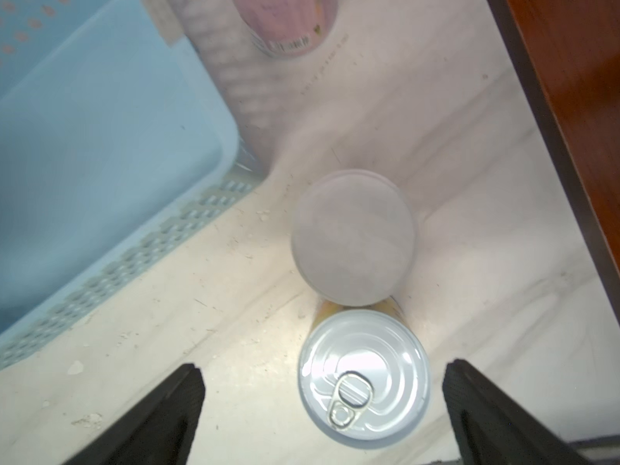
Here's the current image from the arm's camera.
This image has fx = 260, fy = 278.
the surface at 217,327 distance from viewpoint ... 23 centimeters.
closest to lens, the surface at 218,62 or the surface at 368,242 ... The surface at 368,242.
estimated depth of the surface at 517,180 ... 19 centimeters.
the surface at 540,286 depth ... 19 centimeters.
